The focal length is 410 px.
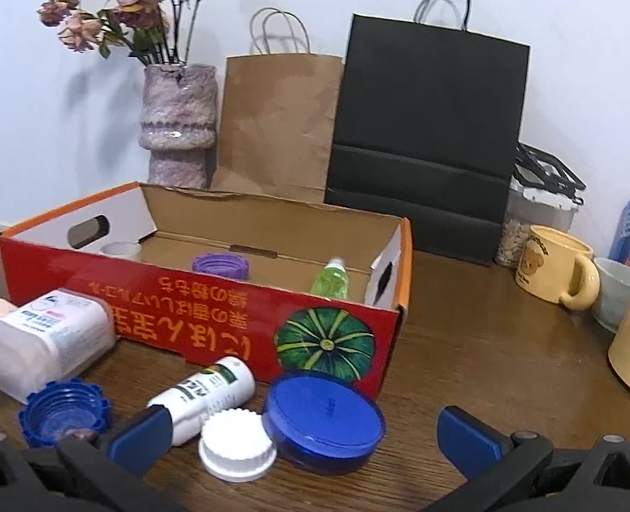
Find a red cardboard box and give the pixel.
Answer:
(173,300)

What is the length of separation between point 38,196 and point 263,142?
27.87 inches

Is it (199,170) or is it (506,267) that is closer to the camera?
(506,267)

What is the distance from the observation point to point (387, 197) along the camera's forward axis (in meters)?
0.57

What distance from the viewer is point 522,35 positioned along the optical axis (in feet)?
1.77

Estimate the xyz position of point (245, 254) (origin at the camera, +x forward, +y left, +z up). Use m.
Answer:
(0.472, 0.081, 0.002)

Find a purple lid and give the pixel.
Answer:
(221,266)

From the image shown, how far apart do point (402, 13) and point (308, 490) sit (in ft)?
2.23

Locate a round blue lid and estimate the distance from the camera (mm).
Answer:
(324, 423), 197 mm

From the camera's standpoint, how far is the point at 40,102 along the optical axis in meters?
0.82

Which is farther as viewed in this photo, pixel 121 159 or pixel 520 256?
pixel 121 159

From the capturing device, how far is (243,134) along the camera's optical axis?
659mm

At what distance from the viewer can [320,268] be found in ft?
1.51

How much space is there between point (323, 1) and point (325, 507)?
715 mm

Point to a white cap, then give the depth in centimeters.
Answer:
(236, 442), 18.4 centimeters

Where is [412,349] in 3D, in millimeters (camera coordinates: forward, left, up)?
(321, -81, -75)

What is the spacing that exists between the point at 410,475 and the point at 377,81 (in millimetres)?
499

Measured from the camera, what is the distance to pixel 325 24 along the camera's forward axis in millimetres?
620

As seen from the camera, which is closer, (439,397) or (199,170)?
(439,397)

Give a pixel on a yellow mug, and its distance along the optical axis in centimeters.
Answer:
[553,266], 45.0 centimeters

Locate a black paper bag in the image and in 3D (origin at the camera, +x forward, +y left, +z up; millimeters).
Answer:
[425, 136], at (534, -152, 168)

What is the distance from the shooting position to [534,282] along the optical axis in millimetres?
470

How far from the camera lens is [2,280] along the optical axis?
351 millimetres
